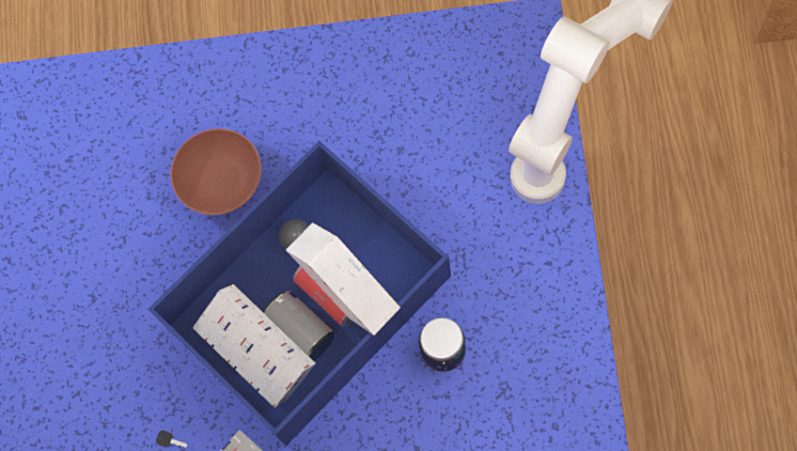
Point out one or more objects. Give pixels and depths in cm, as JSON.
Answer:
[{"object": "jar", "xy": [442, 344], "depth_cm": 221.2}, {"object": "bowl", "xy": [215, 171], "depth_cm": 242.6}]

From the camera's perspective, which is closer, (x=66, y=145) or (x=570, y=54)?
(x=570, y=54)

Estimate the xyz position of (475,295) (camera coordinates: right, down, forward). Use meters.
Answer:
(0.130, 0.119, 2.329)

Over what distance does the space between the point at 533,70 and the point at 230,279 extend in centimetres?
65.1

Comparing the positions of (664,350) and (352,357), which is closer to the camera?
(352,357)

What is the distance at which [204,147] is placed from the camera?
7.949 feet

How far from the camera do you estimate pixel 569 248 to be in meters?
2.342

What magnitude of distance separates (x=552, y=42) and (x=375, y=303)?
1.627 ft

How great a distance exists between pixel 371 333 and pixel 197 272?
12.51 inches

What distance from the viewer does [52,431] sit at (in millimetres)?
2310

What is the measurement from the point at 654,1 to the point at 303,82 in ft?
2.223

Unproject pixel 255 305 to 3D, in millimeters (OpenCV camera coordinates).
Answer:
(-238, 133, 2271)

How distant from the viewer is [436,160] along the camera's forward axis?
2.407 metres

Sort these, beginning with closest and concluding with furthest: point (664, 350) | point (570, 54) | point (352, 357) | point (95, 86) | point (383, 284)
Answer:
point (570, 54), point (352, 357), point (383, 284), point (95, 86), point (664, 350)

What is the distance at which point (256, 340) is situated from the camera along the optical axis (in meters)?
2.232

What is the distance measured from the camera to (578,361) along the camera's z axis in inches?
89.89

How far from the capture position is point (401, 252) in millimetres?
2358

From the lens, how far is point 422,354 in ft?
7.387
